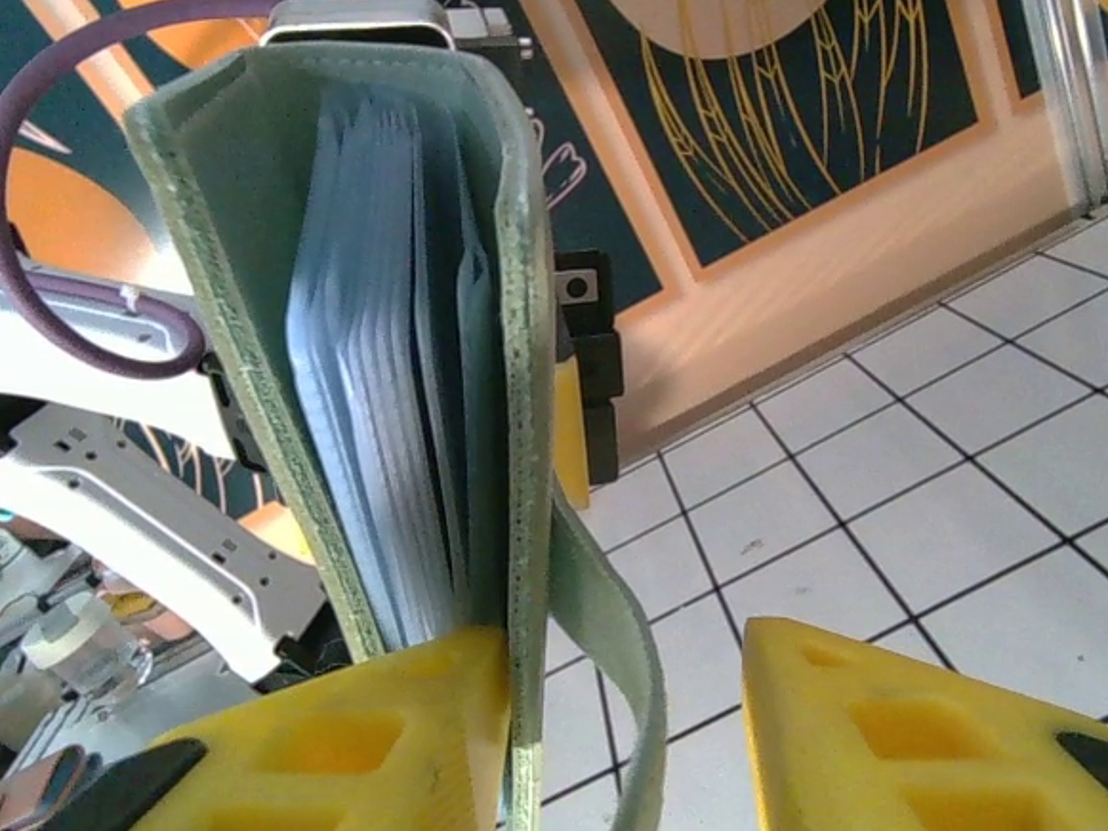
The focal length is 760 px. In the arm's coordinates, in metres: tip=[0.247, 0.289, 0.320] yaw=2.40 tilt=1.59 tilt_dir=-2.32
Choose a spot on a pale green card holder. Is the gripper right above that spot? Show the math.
Pale green card holder: pixel (225, 136)
Spot straight below the gripper: (620, 659)
Error right in the picture: about -0.004 m
Error up in the picture: about -0.003 m
Picture right, in the arm's axes = (cos(yaw), sin(yaw)) = (cos(2.40), sin(2.40)) = (-0.737, 0.675)
Picture up, in the arm's axes = (-sin(yaw), cos(yaw)) = (-0.675, -0.737)
Move = error right * picture right + error up * picture up = -0.004 * (-0.737, 0.675) + (-0.003) * (-0.675, -0.737) = (0.005, 0.000) m
Target = tip + move = (0.247, 0.289) + (0.005, 0.000) = (0.252, 0.289) m
Distance to move = sqrt(0.005^2 + 0.000^2) = 0.005 m
Lined up (within 0.02 m)? 0.005 < 0.02, so yes
